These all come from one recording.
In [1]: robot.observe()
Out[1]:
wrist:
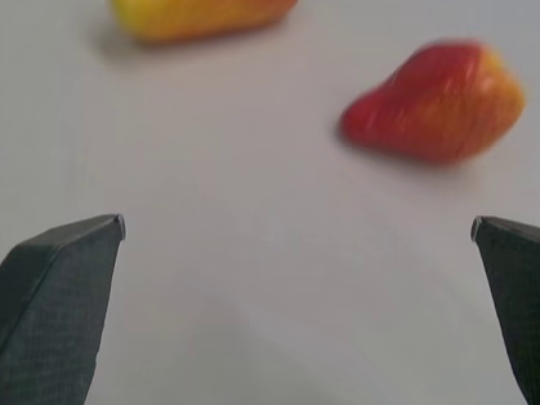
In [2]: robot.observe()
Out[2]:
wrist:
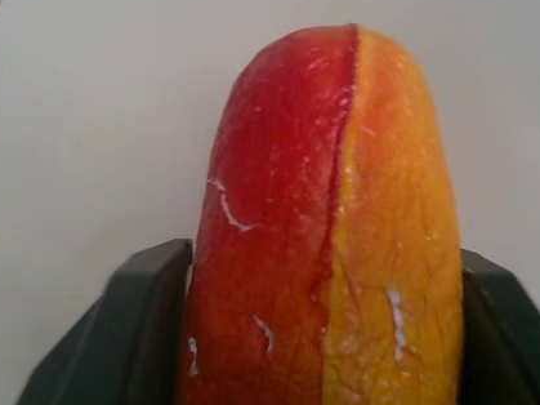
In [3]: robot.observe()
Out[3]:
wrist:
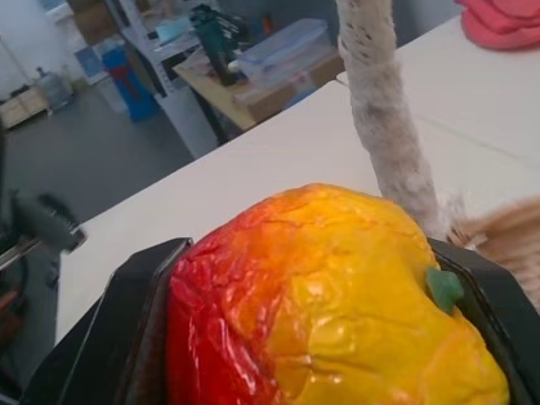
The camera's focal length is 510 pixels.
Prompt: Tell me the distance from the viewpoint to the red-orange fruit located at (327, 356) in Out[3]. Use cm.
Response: 6.0

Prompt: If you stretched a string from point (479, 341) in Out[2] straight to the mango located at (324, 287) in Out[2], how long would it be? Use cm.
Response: 2.4

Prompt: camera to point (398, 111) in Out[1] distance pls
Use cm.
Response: 22.2

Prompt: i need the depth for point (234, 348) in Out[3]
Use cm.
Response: 6.4

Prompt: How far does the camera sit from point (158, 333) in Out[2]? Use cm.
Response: 6.7

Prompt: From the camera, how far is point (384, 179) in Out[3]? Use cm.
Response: 19.0

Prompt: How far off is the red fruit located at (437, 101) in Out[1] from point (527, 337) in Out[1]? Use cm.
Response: 15.0

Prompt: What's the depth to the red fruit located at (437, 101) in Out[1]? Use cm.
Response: 21.4

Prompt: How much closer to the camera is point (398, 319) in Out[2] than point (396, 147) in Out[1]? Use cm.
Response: 16.9

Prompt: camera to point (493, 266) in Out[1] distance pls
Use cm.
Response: 9.5

